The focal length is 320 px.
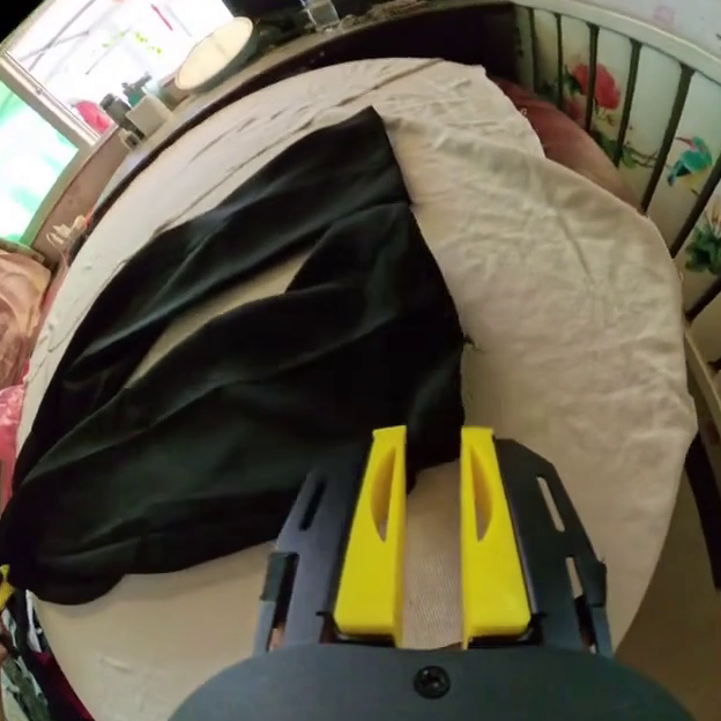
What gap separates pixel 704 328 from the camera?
441 mm

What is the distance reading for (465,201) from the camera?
24.6cm

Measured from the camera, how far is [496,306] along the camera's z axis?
0.200m

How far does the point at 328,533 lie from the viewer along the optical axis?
73 millimetres

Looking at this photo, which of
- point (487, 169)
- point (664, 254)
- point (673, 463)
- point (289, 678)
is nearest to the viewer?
point (289, 678)

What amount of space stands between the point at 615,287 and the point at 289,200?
0.293m

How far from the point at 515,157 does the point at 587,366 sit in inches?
7.39

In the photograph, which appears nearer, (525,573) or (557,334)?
(525,573)

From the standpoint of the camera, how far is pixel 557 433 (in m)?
0.155

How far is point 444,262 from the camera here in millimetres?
229

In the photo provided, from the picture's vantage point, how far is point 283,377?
0.745 ft

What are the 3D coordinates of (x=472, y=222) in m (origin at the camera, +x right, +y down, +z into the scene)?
(0.081, -0.111, 0.235)

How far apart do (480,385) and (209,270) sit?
0.286 m

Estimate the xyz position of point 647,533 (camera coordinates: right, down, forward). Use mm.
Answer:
(156, 88, 111)

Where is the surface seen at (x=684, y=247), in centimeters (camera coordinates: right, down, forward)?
(64.1, -28.9, 44.0)

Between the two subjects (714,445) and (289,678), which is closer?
(289,678)

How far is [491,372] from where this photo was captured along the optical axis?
0.184m

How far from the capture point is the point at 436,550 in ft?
0.514

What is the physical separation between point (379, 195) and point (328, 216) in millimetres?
48

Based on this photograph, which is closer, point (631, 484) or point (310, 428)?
point (631, 484)

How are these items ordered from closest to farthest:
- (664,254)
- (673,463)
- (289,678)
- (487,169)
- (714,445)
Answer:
1. (289,678)
2. (673,463)
3. (664,254)
4. (487,169)
5. (714,445)

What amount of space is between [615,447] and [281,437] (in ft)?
0.696

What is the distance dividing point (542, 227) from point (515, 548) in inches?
9.08
